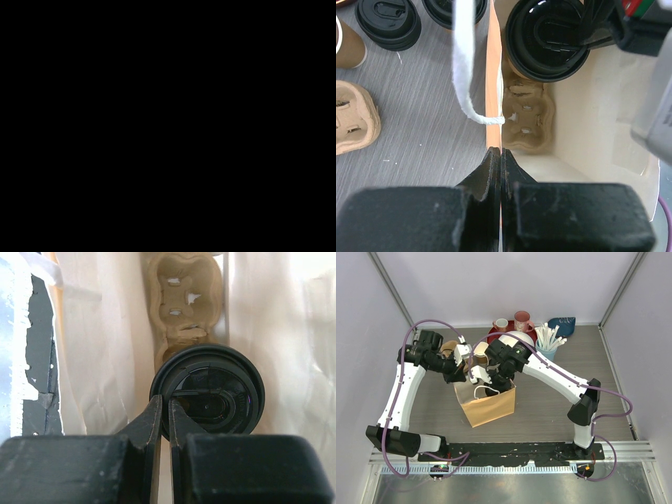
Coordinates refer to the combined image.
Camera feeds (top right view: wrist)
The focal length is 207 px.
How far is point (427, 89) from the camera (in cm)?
36.9
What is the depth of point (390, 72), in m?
0.359
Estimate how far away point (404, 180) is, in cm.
37.8
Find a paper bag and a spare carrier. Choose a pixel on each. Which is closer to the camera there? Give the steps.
Paper bag: at (588, 126), depth ≈ 23.7 cm
Spare carrier: at (354, 118), depth ≈ 33.7 cm
Depths: 23.7 < 33.7
Closer: paper bag
